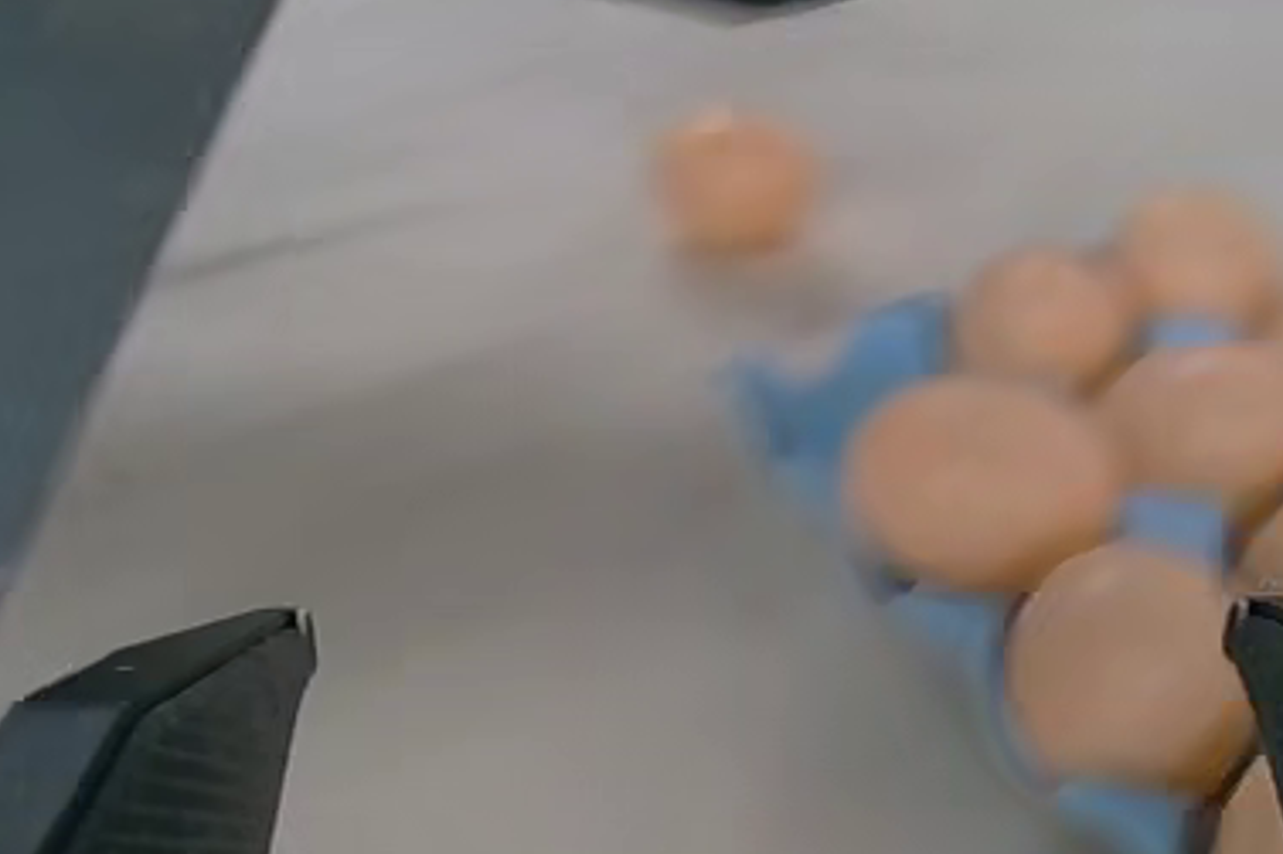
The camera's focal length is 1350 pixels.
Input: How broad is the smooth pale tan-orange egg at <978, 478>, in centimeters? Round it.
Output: 5 centimeters
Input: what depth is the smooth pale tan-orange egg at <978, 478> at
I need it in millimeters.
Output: 245 millimeters
